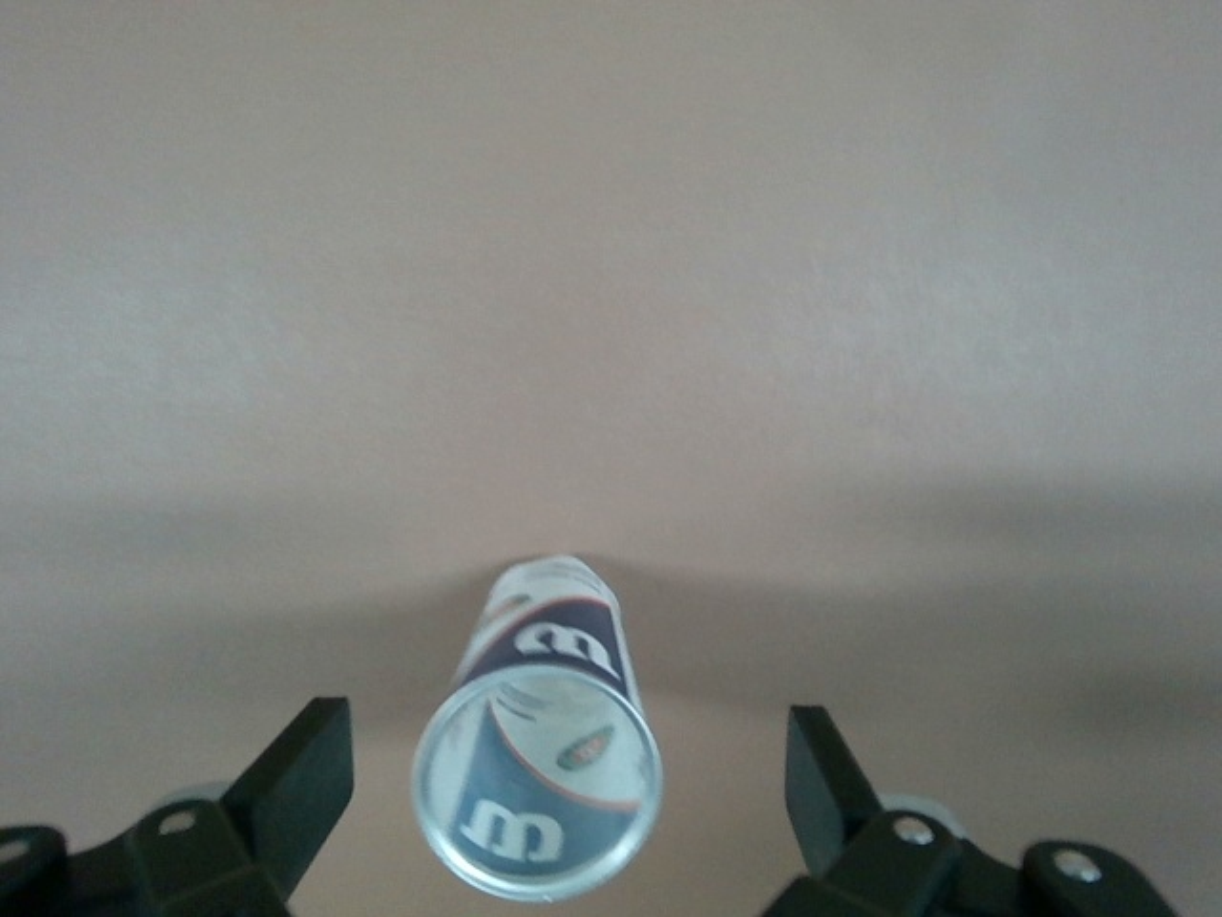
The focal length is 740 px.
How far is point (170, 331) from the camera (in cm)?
41.0
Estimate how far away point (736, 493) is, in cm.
43.3
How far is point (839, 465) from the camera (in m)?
0.436
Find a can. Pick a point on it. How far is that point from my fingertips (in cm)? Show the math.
Where the fingertips would meet: at (570, 746), depth ≈ 16.4 cm
Can: at (537, 774), depth ≈ 25.7 cm
Ahead = object depth - fingertip depth = 25.7 - 16.4 = 9.3 cm
Right of the fingertips ≈ -1.7 cm
Down from the fingertips ≈ 4.5 cm
Total distance = √(ahead² + right² + down²) = √(9.3² + (-1.7)² + 4.5²) = 10.5 cm
